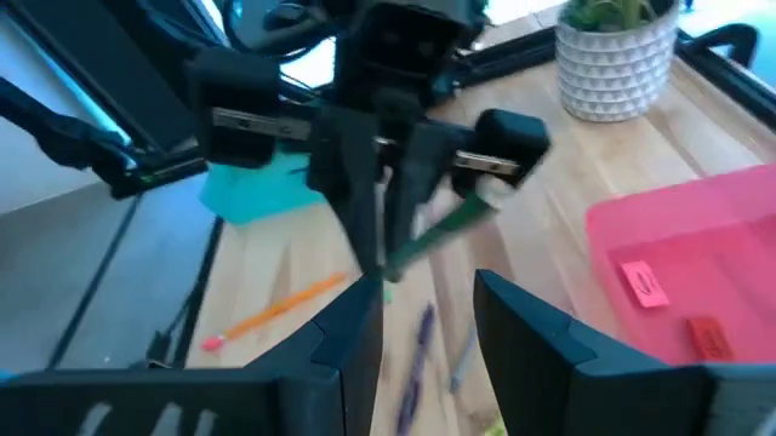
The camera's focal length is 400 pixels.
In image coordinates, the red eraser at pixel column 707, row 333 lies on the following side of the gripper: right.
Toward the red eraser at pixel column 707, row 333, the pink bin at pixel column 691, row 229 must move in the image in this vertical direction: down.
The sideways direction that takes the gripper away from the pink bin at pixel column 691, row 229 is left.
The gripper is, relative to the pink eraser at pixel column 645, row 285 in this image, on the left.
